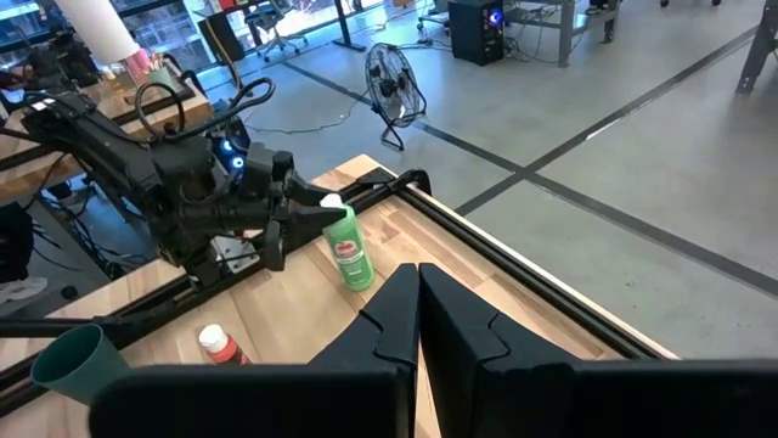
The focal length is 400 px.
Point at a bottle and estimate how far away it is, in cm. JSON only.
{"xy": [344, 236], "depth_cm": 53.8}
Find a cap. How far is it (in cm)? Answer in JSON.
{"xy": [214, 340], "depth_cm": 46.7}
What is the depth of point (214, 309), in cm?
63.6
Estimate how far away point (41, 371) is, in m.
0.473
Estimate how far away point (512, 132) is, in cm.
254.1
